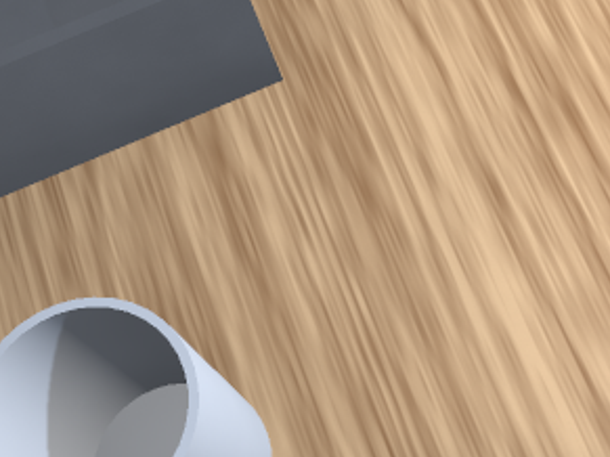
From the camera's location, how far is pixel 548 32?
0.43 metres

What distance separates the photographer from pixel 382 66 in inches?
17.22

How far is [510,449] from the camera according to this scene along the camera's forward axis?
0.37 m

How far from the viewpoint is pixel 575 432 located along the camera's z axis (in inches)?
14.30

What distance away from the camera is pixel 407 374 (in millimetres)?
384

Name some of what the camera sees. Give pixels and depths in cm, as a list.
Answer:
- mug (105, 441): 39.3 cm

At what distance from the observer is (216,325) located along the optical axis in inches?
16.00
